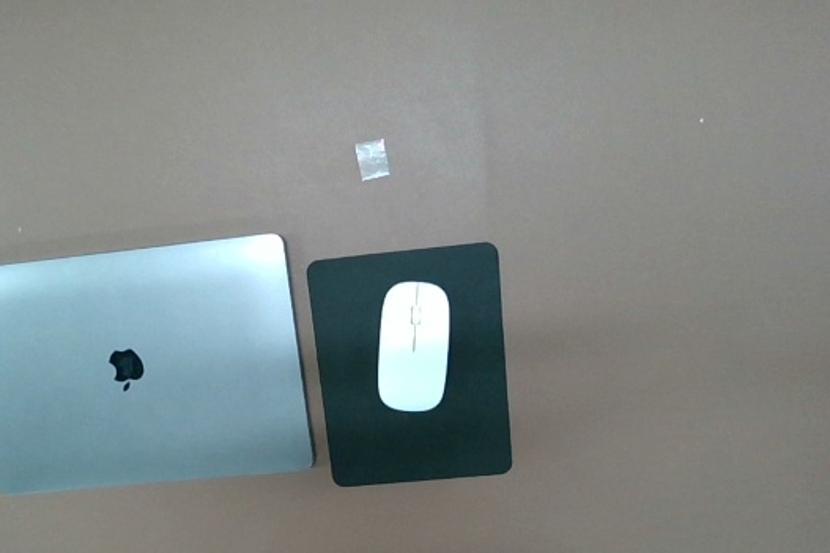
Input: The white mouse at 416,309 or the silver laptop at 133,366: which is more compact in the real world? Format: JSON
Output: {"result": "white mouse"}
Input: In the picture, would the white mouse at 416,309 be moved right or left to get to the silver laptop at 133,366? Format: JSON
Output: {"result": "left"}
